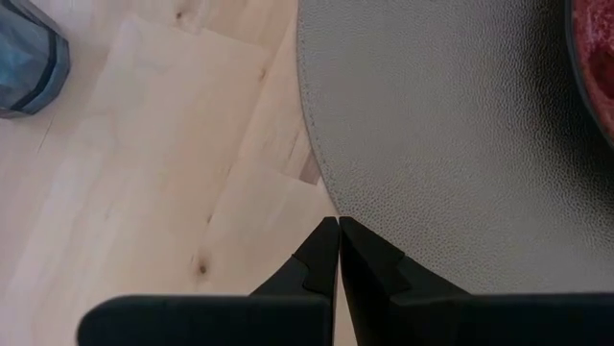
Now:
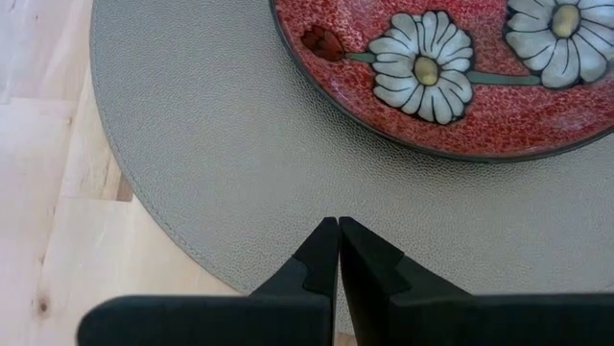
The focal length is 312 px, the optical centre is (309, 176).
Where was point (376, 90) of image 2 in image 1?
out of view
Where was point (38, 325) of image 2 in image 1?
[195, 288]
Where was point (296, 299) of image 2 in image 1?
on the gripper
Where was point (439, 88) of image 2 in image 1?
out of view
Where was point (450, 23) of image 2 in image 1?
out of view
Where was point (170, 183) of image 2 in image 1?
[364, 177]
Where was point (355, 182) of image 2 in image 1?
[571, 238]
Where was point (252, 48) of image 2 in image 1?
[490, 48]
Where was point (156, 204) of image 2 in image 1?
[344, 196]
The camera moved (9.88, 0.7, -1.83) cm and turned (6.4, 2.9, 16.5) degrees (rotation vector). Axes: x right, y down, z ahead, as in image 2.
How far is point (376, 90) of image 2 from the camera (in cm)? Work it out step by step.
Same point in image 1: out of view, so can't triangulate
Depth by eye ≈ 16.4 cm
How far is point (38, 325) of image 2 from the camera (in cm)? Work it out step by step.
Same point in image 1: (195, 288)
Lens distortion: small
With the camera's turn undone = (195, 288) rotated by (-6.4, -2.9, -16.5) degrees = (215, 364)
Disparity in x = 215 - 38 = 177 px
Pixels from centre = 215 - 309 = -94 px
Depth = (focal length · move right - pixels from centre · move ahead) / disparity = (312 · 9.88 - (-94) · (-1.83)) / 177 = (3082.56 - 172.02) / 177 = 2910.54 / 177 = 16.4 cm
